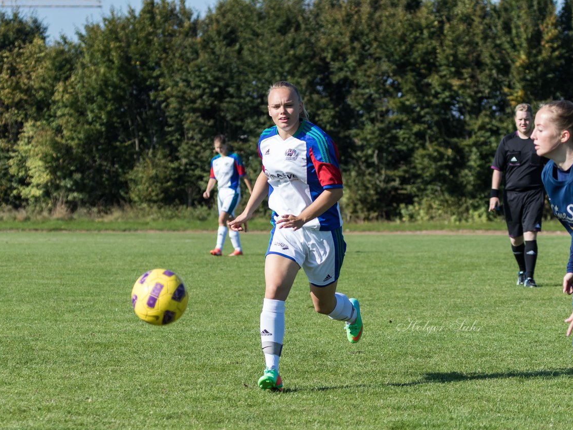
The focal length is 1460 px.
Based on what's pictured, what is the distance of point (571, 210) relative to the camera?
8286 mm

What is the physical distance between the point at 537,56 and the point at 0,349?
4699 cm

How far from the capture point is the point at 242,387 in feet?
32.1

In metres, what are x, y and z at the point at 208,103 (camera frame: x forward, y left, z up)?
(66.67, 3.56, 5.07)

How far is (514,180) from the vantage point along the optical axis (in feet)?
68.8

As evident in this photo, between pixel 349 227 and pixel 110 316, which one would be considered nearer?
pixel 110 316

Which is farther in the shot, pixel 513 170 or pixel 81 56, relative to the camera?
pixel 81 56

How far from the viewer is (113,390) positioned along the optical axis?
9.50 metres

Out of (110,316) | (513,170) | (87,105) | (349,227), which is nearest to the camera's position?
(110,316)

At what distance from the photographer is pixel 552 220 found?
5630 cm

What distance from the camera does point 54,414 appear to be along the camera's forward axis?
8.36 m

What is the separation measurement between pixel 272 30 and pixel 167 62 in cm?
559

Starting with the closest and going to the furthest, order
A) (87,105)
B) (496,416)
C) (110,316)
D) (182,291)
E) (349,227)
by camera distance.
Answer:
1. (496,416)
2. (182,291)
3. (110,316)
4. (349,227)
5. (87,105)

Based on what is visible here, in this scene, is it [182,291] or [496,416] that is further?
[182,291]

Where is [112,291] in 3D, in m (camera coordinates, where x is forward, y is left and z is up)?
(19.59, 2.33, -1.02)

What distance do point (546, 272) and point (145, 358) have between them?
13942 mm

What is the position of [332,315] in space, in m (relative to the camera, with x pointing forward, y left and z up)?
(11.65, -0.36, -0.80)

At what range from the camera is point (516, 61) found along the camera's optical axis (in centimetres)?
5686

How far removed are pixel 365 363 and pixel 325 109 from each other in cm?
5176

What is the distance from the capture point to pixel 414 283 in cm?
2136

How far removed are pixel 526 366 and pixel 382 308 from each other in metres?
5.76

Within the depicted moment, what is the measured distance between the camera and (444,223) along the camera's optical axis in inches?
2248

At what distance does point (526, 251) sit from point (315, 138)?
11.1m
